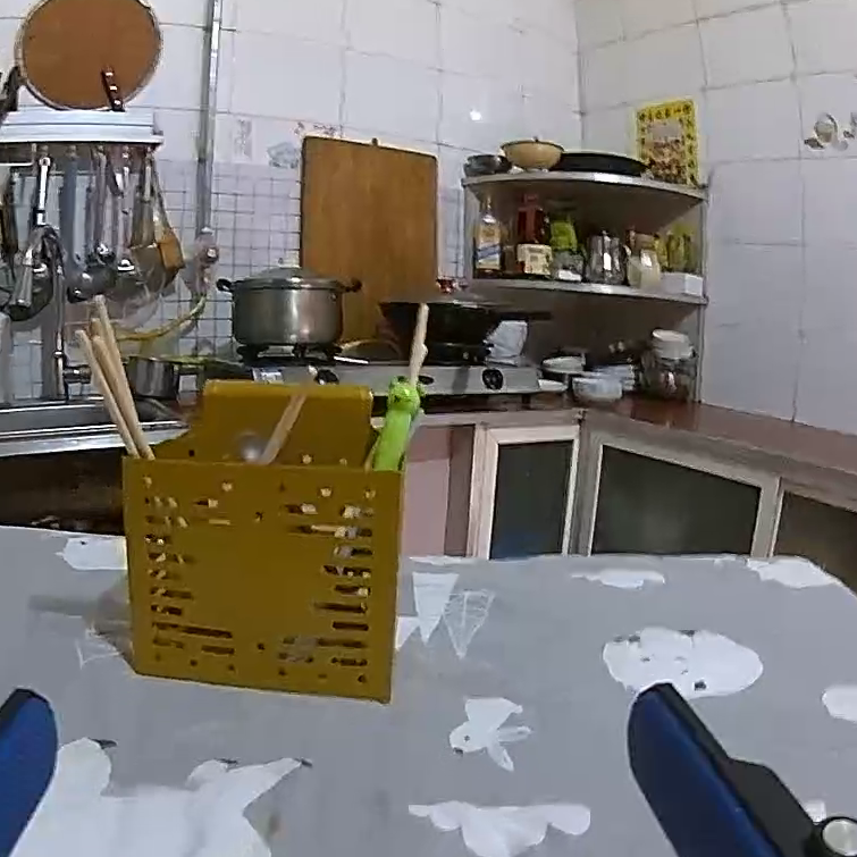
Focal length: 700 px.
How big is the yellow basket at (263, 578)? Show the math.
Actual span ≈ 18.1 cm
Edge pixels: (252, 686), (266, 387)
Apparent span = √((266 - 252)² + (686 - 387)²) = 299 px
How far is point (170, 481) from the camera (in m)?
0.368
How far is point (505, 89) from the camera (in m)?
2.002
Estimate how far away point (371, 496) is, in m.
0.358
